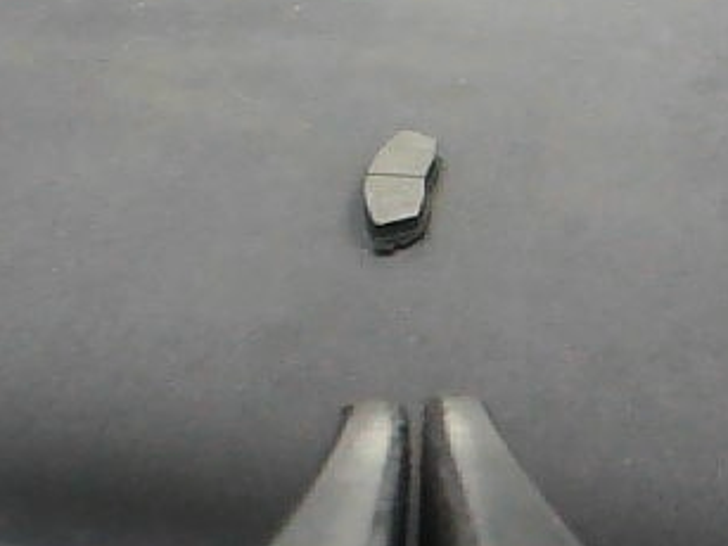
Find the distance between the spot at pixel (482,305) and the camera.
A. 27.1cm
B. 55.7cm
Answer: B
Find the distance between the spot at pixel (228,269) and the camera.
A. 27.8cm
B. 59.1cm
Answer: B
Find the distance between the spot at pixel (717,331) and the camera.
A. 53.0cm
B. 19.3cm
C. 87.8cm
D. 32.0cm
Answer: A
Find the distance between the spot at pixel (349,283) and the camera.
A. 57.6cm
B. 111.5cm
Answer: A
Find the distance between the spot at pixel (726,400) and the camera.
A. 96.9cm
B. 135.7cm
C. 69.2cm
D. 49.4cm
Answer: D
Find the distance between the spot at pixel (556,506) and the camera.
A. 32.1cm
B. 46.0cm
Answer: B
